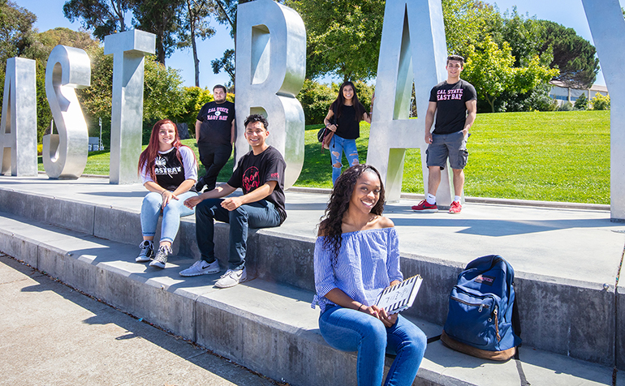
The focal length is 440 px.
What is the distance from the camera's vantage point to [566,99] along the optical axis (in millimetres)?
59344

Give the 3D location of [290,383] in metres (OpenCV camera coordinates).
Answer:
(-0.14, 1.18, 2.73)

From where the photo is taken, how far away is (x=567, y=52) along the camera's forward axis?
48.2m

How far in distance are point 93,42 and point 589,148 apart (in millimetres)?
40647

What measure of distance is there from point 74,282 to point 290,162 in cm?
318

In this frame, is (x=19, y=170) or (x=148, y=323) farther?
(x=19, y=170)

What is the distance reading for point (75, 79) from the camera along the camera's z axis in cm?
970

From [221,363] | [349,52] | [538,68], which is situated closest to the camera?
[221,363]

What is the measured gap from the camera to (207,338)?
126 inches

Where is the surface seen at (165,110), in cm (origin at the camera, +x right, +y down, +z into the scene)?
(-853, -480, 2569)

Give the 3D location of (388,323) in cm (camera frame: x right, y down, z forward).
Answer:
(39, 68, 227)

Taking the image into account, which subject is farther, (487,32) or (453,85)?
(487,32)

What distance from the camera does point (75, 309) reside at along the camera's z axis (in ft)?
13.0

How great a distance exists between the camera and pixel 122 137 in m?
8.98

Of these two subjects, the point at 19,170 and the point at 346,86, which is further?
the point at 19,170

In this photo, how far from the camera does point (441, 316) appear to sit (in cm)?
281

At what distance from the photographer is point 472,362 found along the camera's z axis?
7.52 feet

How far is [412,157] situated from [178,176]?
9.72 meters

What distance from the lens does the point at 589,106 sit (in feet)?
122

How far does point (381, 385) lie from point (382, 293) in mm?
479

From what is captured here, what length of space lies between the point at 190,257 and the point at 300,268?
5.11ft

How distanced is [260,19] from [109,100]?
21.0 m

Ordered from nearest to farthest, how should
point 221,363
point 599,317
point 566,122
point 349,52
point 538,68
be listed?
point 599,317 → point 221,363 → point 349,52 → point 566,122 → point 538,68
